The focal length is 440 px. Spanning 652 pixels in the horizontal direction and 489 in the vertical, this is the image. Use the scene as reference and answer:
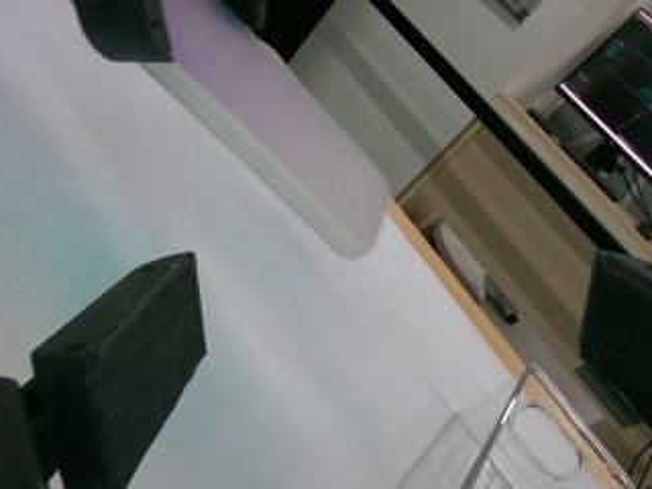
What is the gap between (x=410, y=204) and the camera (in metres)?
1.627

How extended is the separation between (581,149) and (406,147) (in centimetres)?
85.4

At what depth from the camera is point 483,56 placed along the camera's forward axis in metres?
1.345

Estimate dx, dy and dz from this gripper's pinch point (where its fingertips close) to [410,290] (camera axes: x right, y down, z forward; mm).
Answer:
(64, 37, 300)

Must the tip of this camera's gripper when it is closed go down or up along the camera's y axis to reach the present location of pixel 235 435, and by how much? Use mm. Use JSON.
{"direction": "down", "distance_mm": 84}

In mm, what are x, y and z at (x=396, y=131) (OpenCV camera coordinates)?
(253, -404, 1566)

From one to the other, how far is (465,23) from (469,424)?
1.399 metres

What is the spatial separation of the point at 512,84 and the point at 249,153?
1439mm

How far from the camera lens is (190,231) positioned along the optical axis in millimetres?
285

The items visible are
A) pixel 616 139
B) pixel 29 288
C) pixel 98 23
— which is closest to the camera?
pixel 98 23

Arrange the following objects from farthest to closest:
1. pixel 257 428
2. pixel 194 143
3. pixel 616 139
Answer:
pixel 616 139, pixel 194 143, pixel 257 428

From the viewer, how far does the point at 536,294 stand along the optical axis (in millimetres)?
1373

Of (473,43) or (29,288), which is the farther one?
(473,43)

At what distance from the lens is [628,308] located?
0.081 m

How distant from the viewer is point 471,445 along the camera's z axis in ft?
0.821

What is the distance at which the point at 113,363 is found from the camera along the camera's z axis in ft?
0.217

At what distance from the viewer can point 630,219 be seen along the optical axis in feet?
4.486

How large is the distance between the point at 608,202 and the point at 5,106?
4.736ft

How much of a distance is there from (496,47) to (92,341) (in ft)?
4.946

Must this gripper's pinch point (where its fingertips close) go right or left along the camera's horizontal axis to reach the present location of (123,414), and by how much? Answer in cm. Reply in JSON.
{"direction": "left", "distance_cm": 4.7}

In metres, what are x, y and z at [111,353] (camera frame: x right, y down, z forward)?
(-0.031, 0.016, 0.065)

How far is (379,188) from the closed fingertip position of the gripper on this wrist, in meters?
0.097

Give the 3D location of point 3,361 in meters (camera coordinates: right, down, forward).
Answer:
(-0.123, 0.045, 0.176)

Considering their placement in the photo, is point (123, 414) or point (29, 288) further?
point (29, 288)

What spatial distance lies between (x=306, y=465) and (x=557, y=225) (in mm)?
1308

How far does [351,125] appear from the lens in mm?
1669
